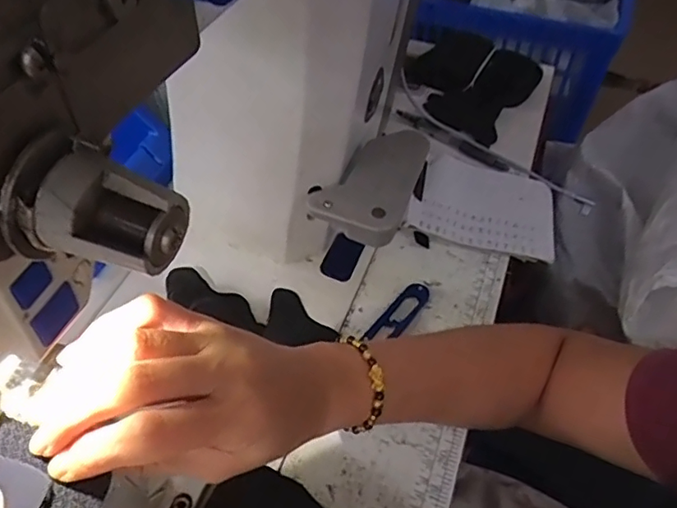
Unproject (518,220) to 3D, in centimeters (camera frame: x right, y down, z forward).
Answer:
(17.0, -3.1, 52.3)

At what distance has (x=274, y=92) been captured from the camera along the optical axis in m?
0.357

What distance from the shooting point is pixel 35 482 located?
0.646 ft

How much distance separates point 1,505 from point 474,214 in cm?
43.0

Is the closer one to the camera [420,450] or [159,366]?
[159,366]

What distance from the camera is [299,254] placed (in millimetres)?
487

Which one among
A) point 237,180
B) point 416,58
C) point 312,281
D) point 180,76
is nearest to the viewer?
point 180,76

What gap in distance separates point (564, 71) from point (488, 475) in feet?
2.963

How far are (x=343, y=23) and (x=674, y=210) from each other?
400 millimetres

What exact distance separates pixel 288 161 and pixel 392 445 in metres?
0.218

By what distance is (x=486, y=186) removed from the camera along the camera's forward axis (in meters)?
0.542

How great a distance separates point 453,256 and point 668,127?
15.27 inches

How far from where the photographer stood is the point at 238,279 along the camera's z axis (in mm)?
471

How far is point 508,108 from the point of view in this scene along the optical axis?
2.043ft

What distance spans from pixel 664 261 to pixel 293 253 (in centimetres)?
33.8

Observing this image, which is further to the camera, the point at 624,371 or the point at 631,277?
the point at 631,277

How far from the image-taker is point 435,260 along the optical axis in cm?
50.1

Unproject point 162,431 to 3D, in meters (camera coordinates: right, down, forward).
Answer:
(-0.060, 0.061, 0.189)

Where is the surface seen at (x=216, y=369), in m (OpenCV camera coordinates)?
(-0.047, 0.045, 0.214)

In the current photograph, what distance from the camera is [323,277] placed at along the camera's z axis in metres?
0.481

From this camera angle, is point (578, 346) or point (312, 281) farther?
point (312, 281)

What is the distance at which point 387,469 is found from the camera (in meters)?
0.386

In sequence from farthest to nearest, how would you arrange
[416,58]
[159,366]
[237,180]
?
[416,58]
[237,180]
[159,366]
